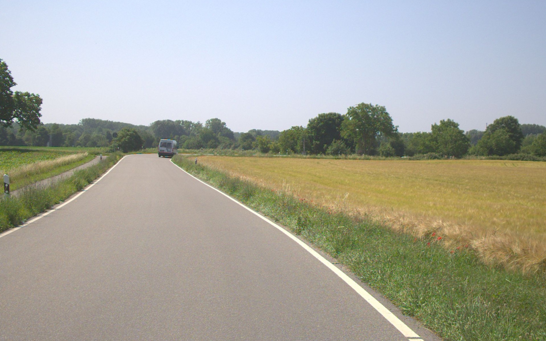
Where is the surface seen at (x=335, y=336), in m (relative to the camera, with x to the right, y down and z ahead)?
(0.55, 1.44, 8.63)

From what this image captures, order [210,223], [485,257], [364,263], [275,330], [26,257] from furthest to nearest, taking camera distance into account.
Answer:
1. [210,223]
2. [26,257]
3. [485,257]
4. [364,263]
5. [275,330]

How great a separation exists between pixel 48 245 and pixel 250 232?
4.64m

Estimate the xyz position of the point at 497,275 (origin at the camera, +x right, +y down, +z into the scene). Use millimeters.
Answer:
(2917, 1349, 12781)

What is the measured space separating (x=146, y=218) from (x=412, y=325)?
1614 cm

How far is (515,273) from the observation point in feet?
42.2

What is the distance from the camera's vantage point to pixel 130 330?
881cm

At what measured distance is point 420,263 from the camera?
13005 millimetres

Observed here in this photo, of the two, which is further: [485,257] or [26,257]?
[26,257]

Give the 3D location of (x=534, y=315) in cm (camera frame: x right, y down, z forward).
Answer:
(250, 138, 945)

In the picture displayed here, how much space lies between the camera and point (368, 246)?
1500 centimetres

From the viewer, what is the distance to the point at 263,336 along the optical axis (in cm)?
862

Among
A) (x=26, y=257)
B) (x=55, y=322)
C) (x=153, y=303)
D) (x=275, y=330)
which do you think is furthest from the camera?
(x=26, y=257)

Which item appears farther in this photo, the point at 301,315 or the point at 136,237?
the point at 136,237

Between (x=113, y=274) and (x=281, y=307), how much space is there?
370cm

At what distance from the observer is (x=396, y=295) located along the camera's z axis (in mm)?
10794

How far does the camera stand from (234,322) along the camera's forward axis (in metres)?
9.36

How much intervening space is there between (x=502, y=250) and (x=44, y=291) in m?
6.20

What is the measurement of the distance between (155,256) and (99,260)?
87 centimetres

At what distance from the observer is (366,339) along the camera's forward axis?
8.46m

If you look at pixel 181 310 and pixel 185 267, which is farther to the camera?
pixel 185 267

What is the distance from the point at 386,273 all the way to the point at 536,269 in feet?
6.09

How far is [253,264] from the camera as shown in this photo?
14.6 m
